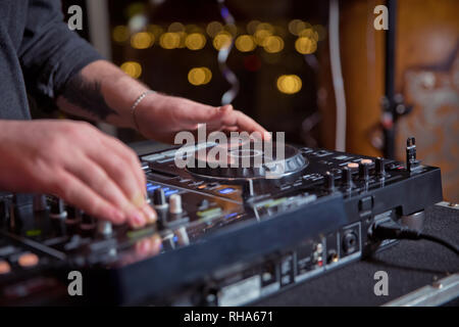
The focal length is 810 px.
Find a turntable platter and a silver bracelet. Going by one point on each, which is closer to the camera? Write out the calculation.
Turntable platter: at (247, 160), depth ~ 107.2 cm
Silver bracelet: at (137, 103), depth ~ 125.8 cm
Depths: 107.2 < 125.8
Answer: turntable platter
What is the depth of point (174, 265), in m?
0.86
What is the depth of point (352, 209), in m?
1.00
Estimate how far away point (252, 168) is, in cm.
105.6
